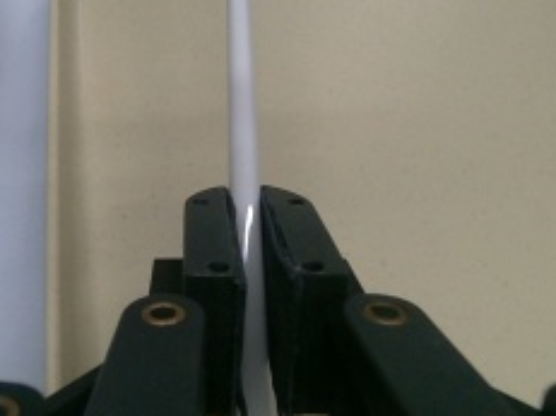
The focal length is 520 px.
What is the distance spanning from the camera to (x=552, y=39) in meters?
0.210

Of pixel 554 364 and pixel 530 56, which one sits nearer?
pixel 554 364

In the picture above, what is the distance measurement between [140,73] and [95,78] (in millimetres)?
14

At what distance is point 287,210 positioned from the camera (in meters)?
0.094

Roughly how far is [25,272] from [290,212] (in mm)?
68

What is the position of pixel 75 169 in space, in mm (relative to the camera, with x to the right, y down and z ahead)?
(-54, -10, 132)

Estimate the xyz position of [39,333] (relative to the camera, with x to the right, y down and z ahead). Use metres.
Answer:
(-0.053, 0.028, 0.111)

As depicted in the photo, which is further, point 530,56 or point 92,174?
point 530,56

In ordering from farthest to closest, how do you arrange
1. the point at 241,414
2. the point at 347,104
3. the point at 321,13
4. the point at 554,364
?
the point at 321,13 > the point at 347,104 > the point at 554,364 > the point at 241,414

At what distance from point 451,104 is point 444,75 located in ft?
0.045

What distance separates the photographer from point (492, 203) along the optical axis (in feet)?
0.517

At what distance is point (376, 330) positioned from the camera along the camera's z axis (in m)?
0.070

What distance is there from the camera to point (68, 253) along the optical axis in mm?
115

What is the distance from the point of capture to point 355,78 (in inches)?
6.99

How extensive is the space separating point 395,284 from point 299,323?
6.4 cm

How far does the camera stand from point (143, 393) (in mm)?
55

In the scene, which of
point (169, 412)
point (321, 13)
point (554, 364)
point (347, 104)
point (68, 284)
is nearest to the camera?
point (169, 412)

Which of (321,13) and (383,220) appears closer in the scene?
(383,220)

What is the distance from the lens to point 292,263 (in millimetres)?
79

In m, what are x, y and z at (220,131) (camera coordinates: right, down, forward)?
(-0.017, -0.023, 0.152)

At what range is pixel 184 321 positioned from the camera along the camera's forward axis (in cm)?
6.8

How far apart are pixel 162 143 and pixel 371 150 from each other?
6.1cm
